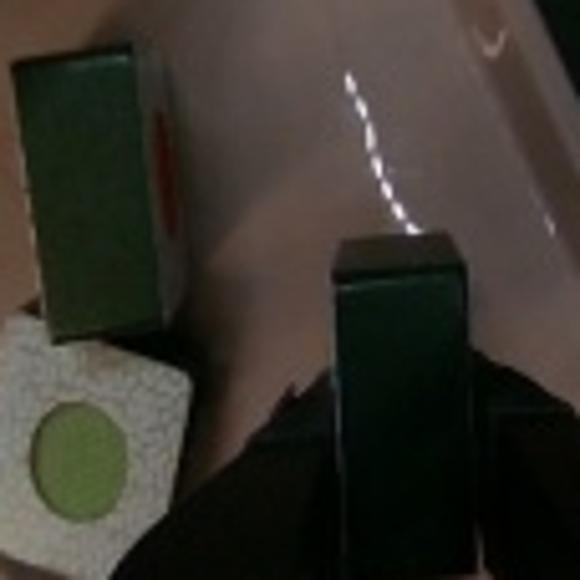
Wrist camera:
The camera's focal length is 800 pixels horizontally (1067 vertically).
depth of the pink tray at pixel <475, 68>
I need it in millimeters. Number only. 178
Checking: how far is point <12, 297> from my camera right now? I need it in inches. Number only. 7.5
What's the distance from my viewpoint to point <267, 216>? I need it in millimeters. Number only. 181
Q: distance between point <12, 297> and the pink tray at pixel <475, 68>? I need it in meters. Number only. 0.113
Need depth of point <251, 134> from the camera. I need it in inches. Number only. 7.0
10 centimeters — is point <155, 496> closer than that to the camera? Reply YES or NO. NO
